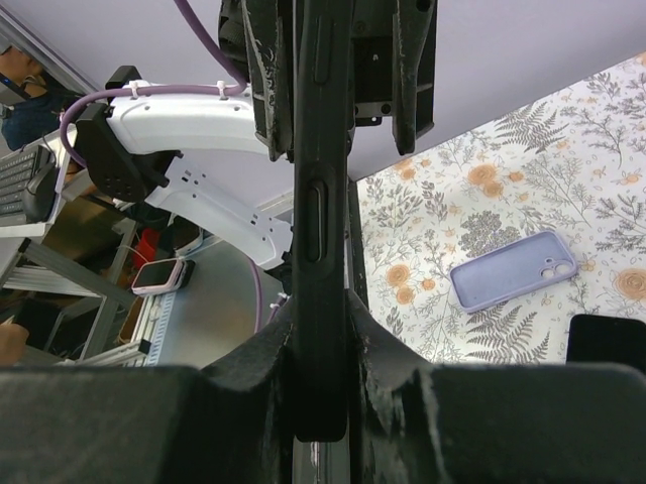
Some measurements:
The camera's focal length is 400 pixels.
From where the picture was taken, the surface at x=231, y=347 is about 74.0 cm away.
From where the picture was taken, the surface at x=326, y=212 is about 8.4 cm away.
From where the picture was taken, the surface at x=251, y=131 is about 36.8 cm away.
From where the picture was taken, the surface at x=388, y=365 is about 7.6 cm away.
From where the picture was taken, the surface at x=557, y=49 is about 66.9 cm away.
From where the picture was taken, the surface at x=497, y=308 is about 51.8 cm away.
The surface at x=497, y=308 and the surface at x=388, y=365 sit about 49.4 cm from each other.
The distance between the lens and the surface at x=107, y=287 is 235.5 cm.
